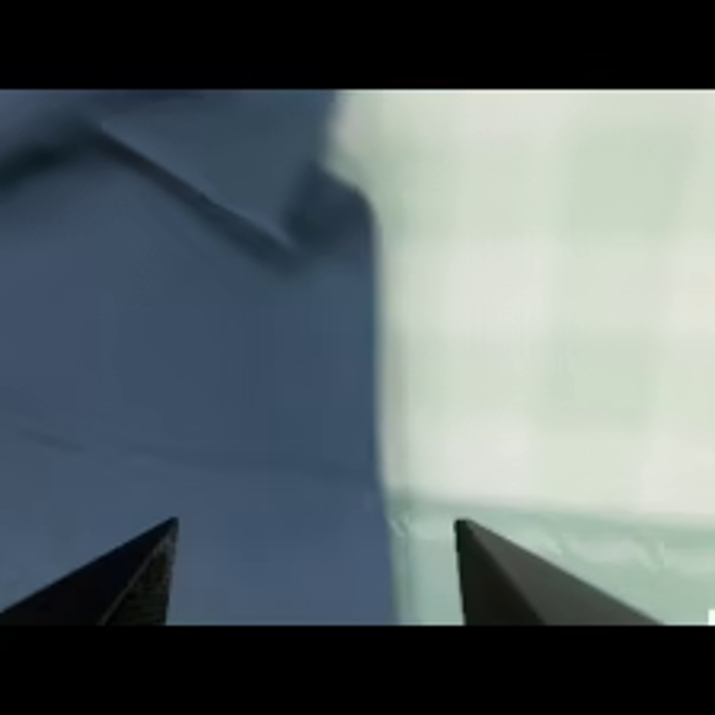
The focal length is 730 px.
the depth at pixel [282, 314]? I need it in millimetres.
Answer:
333 mm
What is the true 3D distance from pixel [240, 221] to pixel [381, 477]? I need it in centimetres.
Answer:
14 cm
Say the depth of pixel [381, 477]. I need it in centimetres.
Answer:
35 cm
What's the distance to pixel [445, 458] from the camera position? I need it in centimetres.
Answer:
34 cm
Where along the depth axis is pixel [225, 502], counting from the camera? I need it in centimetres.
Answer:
39 cm
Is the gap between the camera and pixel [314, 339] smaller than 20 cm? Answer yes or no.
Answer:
no
